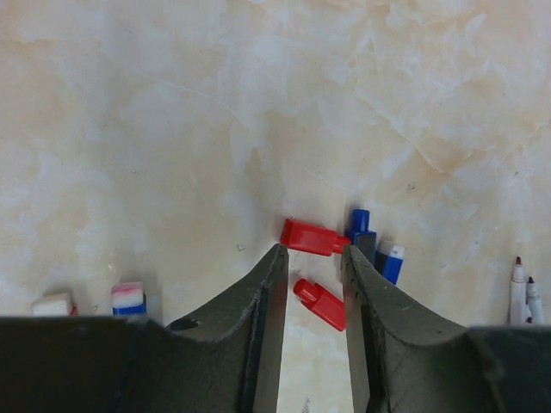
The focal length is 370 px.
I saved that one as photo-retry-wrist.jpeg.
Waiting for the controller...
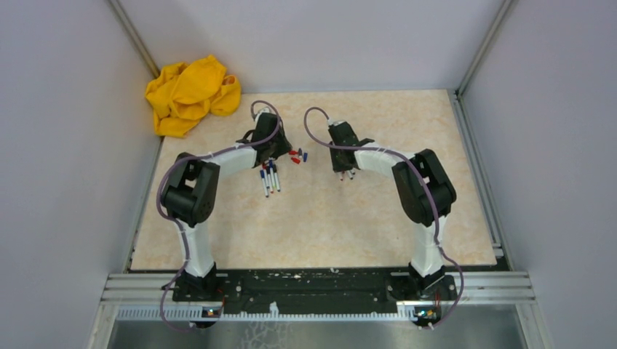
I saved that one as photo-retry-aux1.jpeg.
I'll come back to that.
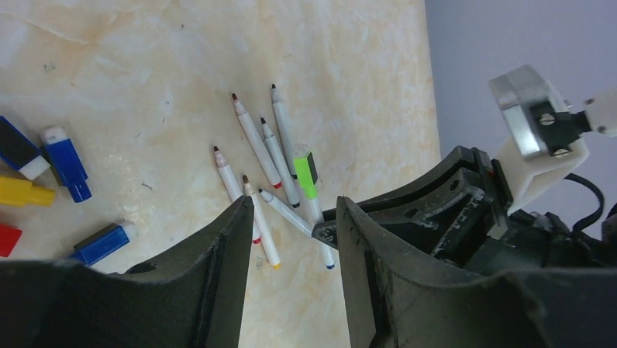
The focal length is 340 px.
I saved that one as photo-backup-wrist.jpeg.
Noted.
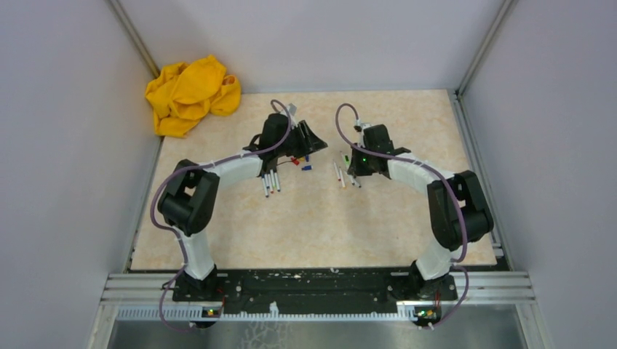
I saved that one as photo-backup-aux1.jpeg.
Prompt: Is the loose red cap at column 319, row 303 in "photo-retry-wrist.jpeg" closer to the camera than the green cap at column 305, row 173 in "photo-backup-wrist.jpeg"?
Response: yes

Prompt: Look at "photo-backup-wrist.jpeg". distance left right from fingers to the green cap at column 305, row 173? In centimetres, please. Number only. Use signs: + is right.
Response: 0.8

